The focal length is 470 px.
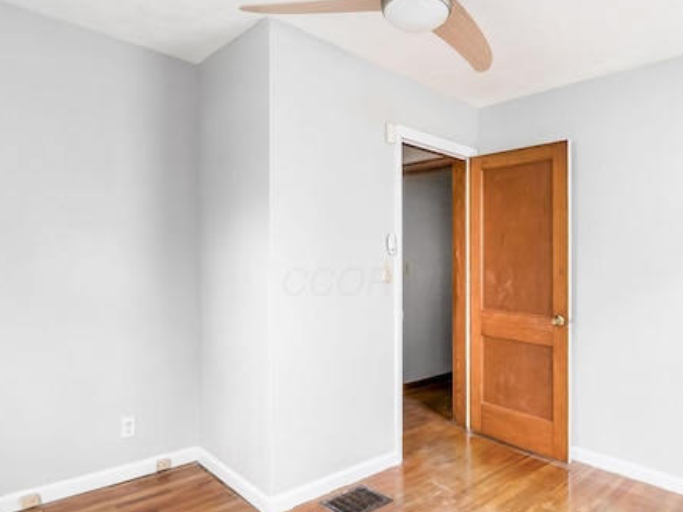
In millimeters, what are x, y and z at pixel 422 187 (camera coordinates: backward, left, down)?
(-5277, -921, -764)

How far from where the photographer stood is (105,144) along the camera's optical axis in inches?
114

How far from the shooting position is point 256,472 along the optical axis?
259 centimetres

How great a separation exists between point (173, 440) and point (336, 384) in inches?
46.6

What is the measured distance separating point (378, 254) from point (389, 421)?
110 centimetres

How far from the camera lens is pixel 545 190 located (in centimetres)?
312

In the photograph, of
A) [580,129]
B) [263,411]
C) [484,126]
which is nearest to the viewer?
[263,411]

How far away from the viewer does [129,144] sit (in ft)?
9.79

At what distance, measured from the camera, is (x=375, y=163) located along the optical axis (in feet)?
9.74

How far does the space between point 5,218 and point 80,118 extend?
68 cm

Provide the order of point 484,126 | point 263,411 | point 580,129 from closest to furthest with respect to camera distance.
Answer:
point 263,411 < point 580,129 < point 484,126

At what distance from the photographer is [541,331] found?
3099mm

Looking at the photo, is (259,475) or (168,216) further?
(168,216)

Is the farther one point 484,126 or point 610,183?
point 484,126

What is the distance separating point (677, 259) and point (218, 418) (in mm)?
2926

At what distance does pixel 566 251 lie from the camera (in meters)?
2.96

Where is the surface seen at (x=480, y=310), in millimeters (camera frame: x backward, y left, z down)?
(-3509, -1067, 423)

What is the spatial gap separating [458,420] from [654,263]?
6.19 feet

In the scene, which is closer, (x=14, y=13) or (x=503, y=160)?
(x=14, y=13)

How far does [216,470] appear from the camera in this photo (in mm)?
2926

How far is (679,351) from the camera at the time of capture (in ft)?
8.47

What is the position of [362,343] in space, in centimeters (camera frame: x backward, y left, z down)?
(-289, -14, 55)

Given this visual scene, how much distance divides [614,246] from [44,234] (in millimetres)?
3340
